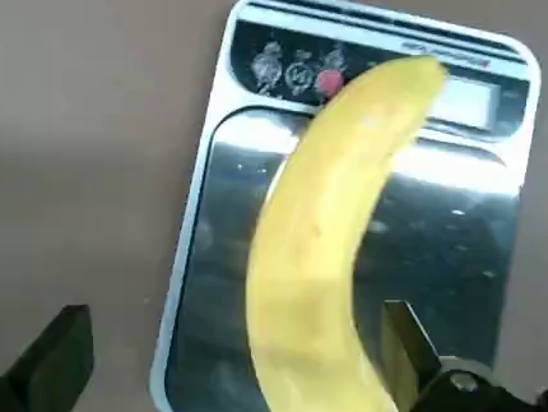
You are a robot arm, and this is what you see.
| lateral correction for the banana at (323, 232) | right |
| vertical error from the gripper axis to the scale at (240, 209), wrist view | up: 0.5 in |
| tool-frame up/down offset to the banana at (323, 232) | up: 0.5 in |
| viewer distance to the scale at (240, 209) | 8.8 in |
| distance camera to the banana at (323, 232) | 7.4 in |
